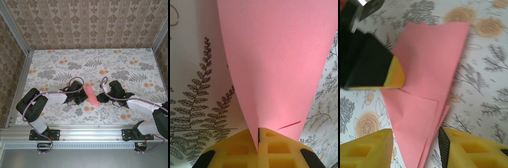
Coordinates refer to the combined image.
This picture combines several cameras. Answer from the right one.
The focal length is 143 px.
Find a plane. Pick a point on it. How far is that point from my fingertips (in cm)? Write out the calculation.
Where the fingertips would meet: pixel (416, 134), depth ≈ 9.3 cm
Plane: pixel (425, 84), depth ≈ 17.5 cm
Ahead = object depth - fingertip depth = 17.5 - 9.3 = 8.2 cm
Right of the fingertips ≈ 1.1 cm
Down from the fingertips ≈ -3.1 cm
Distance = √(ahead² + right² + down²) = √(8.2² + 1.1² + (-3.1)²) = 8.8 cm
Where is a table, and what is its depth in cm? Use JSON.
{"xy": [494, 66], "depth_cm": 15.8}
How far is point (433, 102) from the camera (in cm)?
16.4
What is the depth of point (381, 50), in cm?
14.5
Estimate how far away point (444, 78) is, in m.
0.169
